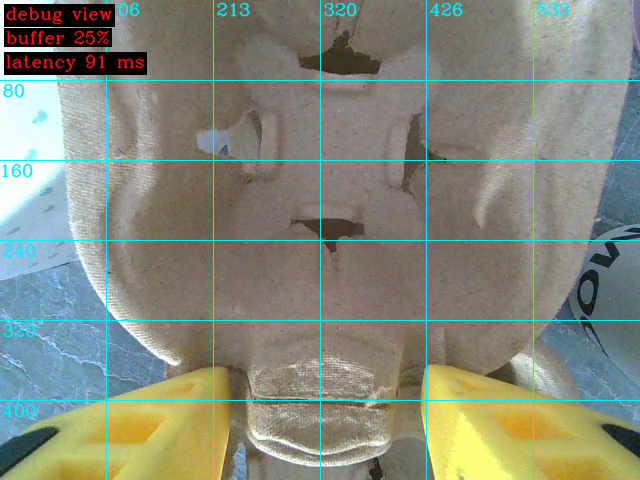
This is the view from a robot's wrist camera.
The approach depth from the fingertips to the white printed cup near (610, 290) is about 2 in.
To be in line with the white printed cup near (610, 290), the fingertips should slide 4 in right.
